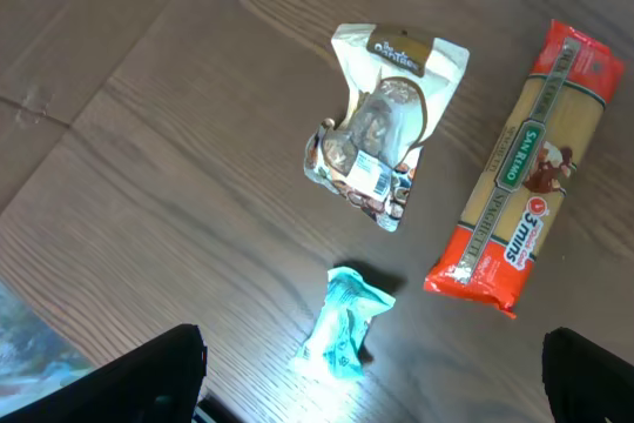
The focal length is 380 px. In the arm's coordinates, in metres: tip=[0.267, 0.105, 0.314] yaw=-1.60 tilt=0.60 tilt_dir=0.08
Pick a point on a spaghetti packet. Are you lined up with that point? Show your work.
Spaghetti packet: pixel (480, 270)
Going straight down, the gripper lands at: (392, 284)
Gap right in the image ≈ 0.089 m
Gap up in the image ≈ 0.017 m
Image right, in the arm's axes = (cos(yaw), sin(yaw)) = (cos(-1.60), sin(-1.60)) = (-0.029, -1.000)
Image up, in the arm's axes = (-sin(yaw), cos(yaw)) = (1.000, -0.029)
Move = gap right * image right + gap up * image up = 0.089 * (-0.029, -1.000) + 0.017 * (1.000, -0.029) = (0.014, -0.089) m
Goal = tip + move = (0.267, 0.105) + (0.014, -0.089) = (0.281, 0.016) m
Distance to move = sqrt(0.014^2 + (-0.089)^2) = 0.090 m
Lined up (within 0.02 m)? 0.090 >= 0.02, so no
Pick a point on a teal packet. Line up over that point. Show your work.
Teal packet: pixel (326, 358)
Going straight down, the gripper lands at: (392, 284)
Gap right in the image ≈ -0.064 m
Gap up in the image ≈ -0.071 m
Image right, in the arm's axes = (cos(yaw), sin(yaw)) = (cos(-1.60), sin(-1.60)) = (-0.029, -1.000)
Image up, in the arm's axes = (-sin(yaw), cos(yaw)) = (1.000, -0.029)
Move = gap right * image right + gap up * image up = -0.064 * (-0.029, -1.000) + (-0.071) * (1.000, -0.029) = (-0.069, 0.066) m
Goal = tip + move = (0.267, 0.105) + (-0.069, 0.066) = (0.198, 0.171) m
Distance to move = sqrt((-0.069)^2 + 0.066^2) = 0.095 m
Lined up before the move (within 0.02 m)? 0.095 >= 0.02, so no
